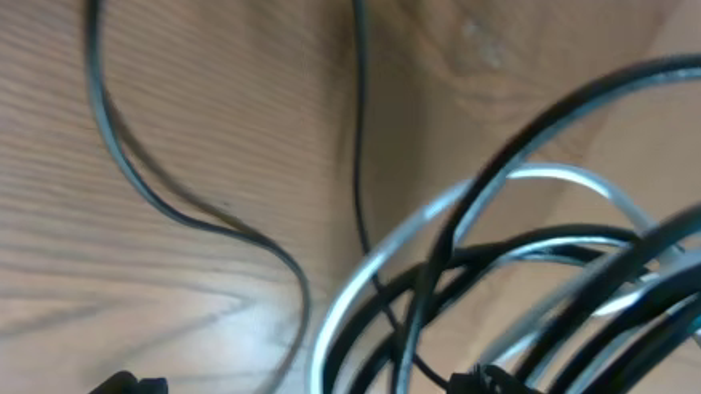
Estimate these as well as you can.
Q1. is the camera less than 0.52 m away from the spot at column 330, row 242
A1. Yes.

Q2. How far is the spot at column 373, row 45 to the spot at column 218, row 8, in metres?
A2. Best guess: 0.112 m.

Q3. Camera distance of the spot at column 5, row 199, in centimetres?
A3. 17.9 cm from the camera.

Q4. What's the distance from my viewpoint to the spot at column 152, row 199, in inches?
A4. Approximately 9.0 in.

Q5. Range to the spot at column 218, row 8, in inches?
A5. Its depth is about 8.3 in.

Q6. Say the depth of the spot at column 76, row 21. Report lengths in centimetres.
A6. Close to 17.0 cm.

